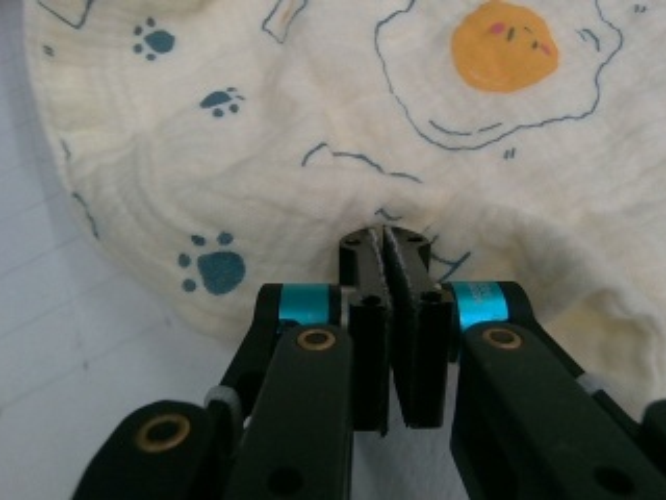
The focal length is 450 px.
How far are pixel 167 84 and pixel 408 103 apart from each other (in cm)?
8.0

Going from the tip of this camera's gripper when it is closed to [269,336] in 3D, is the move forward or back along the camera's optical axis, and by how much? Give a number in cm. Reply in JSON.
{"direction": "back", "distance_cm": 3.4}

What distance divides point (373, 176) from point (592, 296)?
5.7 centimetres

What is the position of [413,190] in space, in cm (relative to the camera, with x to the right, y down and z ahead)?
(2.0, -1.5, 11.3)

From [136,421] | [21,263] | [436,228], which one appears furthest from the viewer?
[21,263]

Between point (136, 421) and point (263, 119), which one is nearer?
point (136, 421)

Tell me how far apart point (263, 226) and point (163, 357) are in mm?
43

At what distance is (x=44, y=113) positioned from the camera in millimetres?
144

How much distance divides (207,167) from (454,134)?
72 millimetres

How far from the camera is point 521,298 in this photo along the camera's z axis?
7.8cm

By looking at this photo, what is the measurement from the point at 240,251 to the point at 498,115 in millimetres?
85

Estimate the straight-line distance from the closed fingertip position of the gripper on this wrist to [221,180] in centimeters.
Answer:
4.5

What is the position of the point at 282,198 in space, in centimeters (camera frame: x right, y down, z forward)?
(-1.2, -1.2, 10.9)

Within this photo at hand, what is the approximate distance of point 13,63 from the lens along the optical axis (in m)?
0.18

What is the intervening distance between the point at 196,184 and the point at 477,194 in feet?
0.24

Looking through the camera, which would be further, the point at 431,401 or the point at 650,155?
the point at 650,155

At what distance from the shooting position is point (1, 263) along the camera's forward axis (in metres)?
0.14

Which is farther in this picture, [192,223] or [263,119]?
[263,119]

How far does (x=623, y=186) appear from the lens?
0.387ft

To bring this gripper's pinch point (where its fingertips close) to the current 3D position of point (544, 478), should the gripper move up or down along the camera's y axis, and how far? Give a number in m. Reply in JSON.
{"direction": "down", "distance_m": 0.018}

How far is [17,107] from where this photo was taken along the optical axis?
0.17 metres

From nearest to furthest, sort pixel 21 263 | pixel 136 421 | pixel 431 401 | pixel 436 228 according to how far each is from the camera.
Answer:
pixel 136 421
pixel 431 401
pixel 436 228
pixel 21 263

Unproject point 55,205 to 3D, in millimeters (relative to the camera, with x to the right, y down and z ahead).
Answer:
(-88, -14, 143)

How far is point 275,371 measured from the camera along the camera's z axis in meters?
0.06

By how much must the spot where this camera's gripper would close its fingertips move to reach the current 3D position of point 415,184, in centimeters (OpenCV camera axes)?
(1.3, -2.4, 0.7)

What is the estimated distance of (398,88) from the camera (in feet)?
0.47

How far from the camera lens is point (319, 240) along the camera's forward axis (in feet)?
0.35
